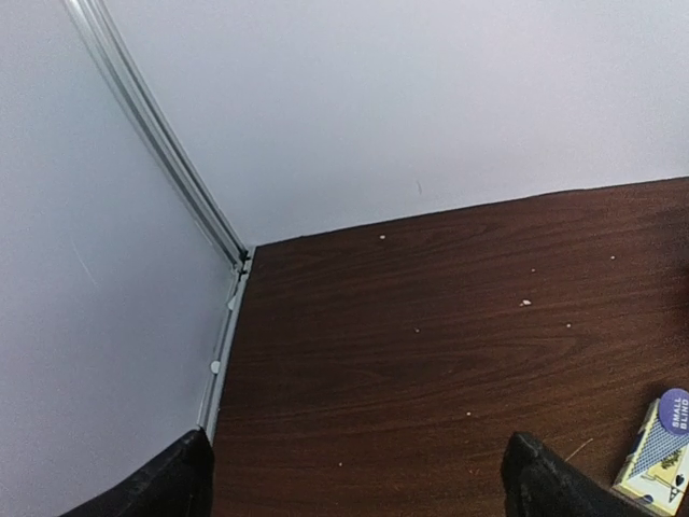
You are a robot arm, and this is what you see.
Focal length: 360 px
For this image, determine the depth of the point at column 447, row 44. About 0.338 m from the camera.
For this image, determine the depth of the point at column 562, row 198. About 0.457 m from the camera.
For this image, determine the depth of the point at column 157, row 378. About 0.361 m from the camera.
